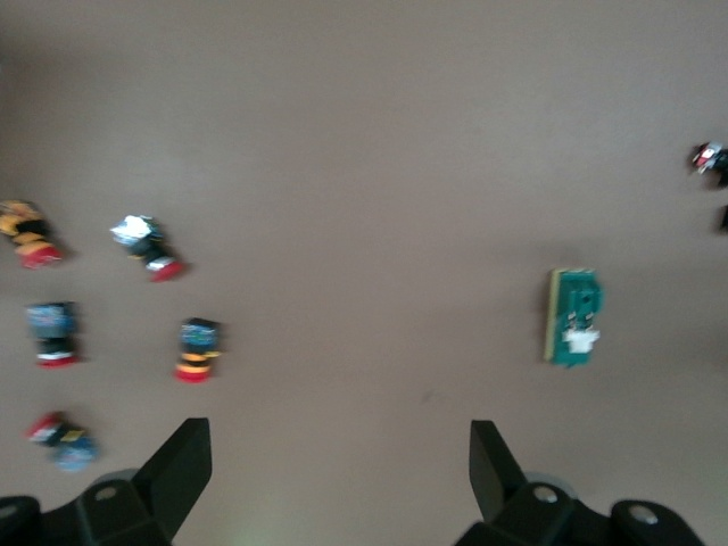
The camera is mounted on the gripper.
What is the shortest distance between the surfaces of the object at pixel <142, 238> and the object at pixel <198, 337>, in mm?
54
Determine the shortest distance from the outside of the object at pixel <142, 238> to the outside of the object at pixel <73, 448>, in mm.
227
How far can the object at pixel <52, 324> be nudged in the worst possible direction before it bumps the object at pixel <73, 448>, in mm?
74
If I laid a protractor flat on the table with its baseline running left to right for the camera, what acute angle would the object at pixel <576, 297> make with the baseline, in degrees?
89
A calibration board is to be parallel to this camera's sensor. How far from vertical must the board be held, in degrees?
80
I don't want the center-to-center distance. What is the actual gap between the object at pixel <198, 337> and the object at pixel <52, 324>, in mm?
126
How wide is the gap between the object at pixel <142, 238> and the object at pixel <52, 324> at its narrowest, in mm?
108
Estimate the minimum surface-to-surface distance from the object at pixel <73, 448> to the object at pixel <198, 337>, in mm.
154
